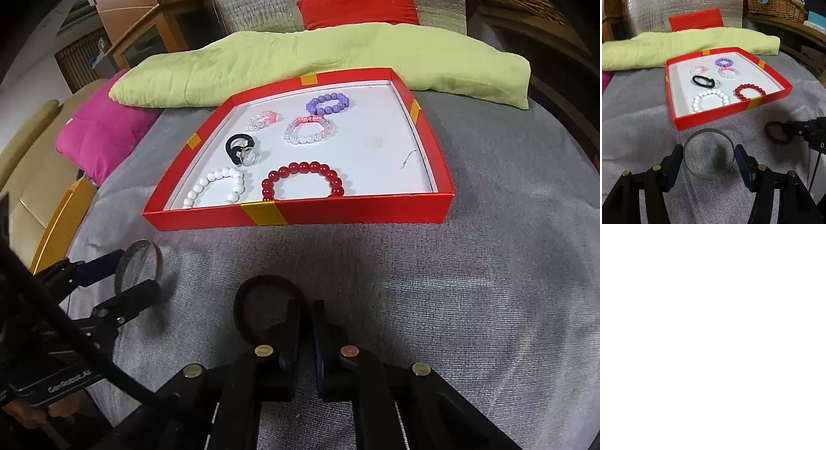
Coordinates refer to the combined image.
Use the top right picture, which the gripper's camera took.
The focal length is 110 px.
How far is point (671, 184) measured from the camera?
0.067m

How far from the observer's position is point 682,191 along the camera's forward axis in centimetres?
10.9

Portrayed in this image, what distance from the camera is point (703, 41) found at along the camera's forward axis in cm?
34.7

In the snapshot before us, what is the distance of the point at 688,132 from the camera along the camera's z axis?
0.169m

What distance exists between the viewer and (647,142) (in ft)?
0.507

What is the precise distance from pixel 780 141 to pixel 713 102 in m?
0.139

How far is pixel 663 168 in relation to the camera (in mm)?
73

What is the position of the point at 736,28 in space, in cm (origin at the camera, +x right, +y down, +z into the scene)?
(11.4, -40.7, 41.5)

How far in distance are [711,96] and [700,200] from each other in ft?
0.601

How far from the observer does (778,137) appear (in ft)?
0.517

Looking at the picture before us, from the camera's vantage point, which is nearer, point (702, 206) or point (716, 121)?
point (702, 206)

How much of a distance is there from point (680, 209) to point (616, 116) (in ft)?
0.812

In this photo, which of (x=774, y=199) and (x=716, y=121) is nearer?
(x=774, y=199)

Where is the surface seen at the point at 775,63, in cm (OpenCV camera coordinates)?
(25.9, -20.7, 37.7)

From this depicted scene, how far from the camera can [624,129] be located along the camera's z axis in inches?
6.61

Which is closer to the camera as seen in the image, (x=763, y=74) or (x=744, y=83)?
(x=744, y=83)

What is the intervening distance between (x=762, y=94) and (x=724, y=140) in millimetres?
135
